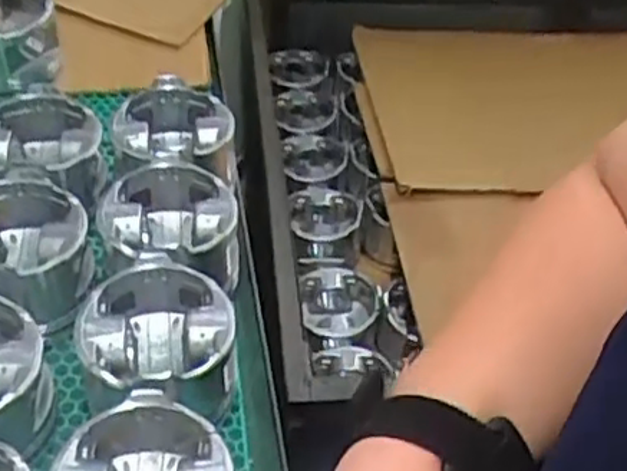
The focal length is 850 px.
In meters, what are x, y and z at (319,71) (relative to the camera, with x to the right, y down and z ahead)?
(0.014, -0.397, 2.045)

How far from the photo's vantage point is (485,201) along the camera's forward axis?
124.6 cm

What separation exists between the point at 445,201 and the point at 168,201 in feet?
2.086

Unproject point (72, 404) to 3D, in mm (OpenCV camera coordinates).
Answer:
(-174, 122, 617)

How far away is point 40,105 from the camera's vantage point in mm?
769

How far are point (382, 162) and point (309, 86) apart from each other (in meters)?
0.414

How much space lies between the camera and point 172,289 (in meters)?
0.623

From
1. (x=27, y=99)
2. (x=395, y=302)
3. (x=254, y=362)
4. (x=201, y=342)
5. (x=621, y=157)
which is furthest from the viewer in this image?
(x=395, y=302)

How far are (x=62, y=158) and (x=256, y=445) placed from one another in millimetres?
307

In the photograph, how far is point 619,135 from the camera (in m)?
0.387

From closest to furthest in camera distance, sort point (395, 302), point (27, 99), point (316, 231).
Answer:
point (27, 99) → point (395, 302) → point (316, 231)

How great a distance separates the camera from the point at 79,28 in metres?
1.056

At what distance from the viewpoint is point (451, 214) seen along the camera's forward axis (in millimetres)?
1268

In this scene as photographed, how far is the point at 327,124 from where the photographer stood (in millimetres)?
1646

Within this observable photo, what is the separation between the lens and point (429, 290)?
1267mm

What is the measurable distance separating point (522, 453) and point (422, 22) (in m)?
2.351

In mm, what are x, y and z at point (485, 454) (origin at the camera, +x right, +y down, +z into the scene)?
(65, 83, 320)

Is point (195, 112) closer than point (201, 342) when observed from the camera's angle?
No

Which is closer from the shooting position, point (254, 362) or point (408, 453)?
point (408, 453)

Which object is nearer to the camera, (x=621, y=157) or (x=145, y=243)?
(x=621, y=157)

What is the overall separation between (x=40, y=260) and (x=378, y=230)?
0.725 metres

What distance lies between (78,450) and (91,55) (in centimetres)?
74.0

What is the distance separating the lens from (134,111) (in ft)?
2.574
